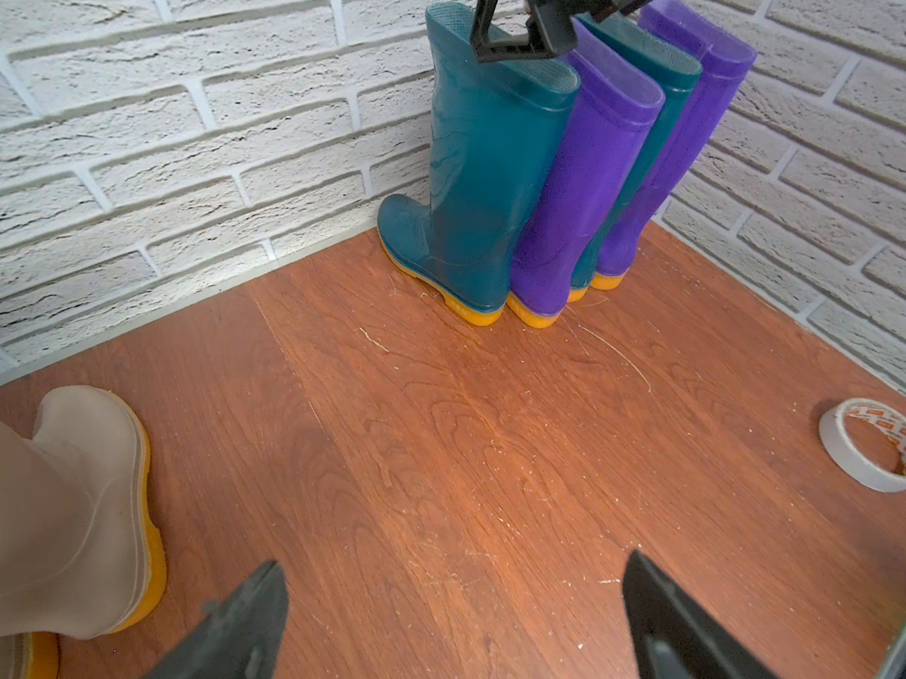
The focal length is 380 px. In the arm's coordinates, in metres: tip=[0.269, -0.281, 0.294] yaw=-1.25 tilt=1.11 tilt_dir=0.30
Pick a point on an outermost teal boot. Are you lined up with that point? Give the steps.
Outermost teal boot: pixel (502, 105)
Where the gripper would land if lowered straight down: (443, 629)
Offset right in the picture ≈ 0.036 m
Offset up in the picture ≈ 0.309 m
Picture right, in the arm's axes = (cos(yaw), sin(yaw)) = (cos(-1.25), sin(-1.25)) = (0.315, -0.949)
Picture up, in the arm's axes = (-sin(yaw), cos(yaw)) = (0.949, 0.315)
Move = offset right * picture right + offset up * picture up = 0.036 * (0.315, -0.949) + 0.309 * (0.949, 0.315) = (0.305, 0.063) m
New position = tip + move = (0.269, -0.281) + (0.305, 0.063) = (0.574, -0.218) m
Distance to move = sqrt(0.305^2 + 0.063^2) = 0.311 m
Lined up (within 0.02 m)? 0.311 >= 0.02, so no
